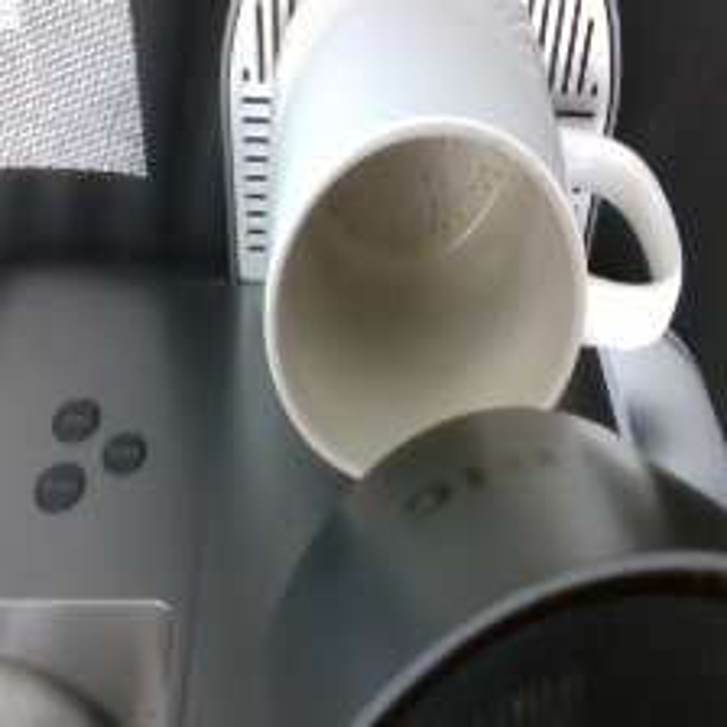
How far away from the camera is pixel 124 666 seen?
0.262m

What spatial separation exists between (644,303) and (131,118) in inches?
8.08

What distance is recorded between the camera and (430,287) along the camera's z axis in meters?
0.312

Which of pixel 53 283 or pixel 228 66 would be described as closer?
pixel 228 66

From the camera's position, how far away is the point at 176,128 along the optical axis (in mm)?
327

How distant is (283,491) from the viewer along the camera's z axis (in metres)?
0.277

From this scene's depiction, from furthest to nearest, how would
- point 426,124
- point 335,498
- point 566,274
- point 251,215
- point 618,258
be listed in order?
point 618,258 > point 251,215 > point 335,498 > point 566,274 > point 426,124

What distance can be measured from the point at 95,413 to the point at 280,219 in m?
0.108

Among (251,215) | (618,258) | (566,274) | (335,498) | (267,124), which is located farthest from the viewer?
(618,258)

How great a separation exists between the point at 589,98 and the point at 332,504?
0.141 m

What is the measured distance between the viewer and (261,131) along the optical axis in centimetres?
30.5

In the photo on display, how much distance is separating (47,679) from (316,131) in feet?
0.491

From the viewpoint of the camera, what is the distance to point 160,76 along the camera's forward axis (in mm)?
318

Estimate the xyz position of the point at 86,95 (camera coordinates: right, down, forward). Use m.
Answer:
(-0.116, -0.072, 0.321)

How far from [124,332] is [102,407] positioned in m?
0.030

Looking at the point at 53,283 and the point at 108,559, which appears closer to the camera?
the point at 108,559

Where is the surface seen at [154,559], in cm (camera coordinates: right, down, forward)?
(-7.1, 4.2, 25.8)

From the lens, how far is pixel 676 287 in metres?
0.251

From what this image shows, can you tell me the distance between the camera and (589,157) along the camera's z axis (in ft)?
0.939

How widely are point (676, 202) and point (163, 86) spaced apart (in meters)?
0.218

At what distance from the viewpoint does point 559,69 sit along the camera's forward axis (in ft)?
0.976

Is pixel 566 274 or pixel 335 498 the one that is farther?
pixel 335 498

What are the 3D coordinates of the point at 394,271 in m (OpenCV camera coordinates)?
(0.008, -0.025, 0.317)
